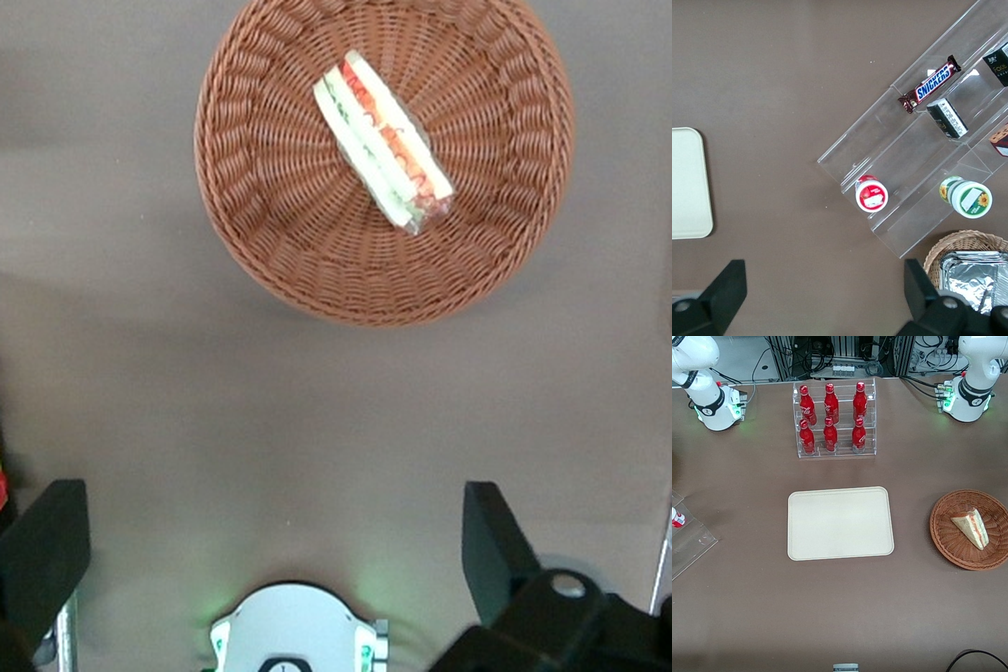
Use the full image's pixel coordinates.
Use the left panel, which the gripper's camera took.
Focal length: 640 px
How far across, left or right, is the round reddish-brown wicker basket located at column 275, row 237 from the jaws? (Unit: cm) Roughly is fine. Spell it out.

three centimetres left

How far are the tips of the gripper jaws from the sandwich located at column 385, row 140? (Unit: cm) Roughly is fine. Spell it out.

thirty-three centimetres

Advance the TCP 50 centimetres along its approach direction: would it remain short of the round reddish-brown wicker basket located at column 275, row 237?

no

